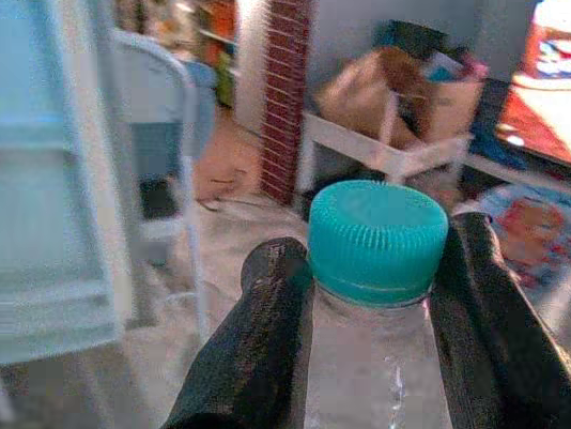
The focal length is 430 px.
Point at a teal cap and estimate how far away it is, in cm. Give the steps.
Location: (375, 233)
Edge pixels: (309, 232), (441, 255)
Apparent size = √((441 − 309)² + (255 − 232)²) = 134 px
True size ≈ 2.7 cm
Depth = focal length × true size ÷ apparent size = 430 × 2.7 ÷ 134 = 8.7 cm
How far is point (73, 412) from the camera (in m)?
0.884
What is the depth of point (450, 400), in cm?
8.2
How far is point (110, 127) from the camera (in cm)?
57.1
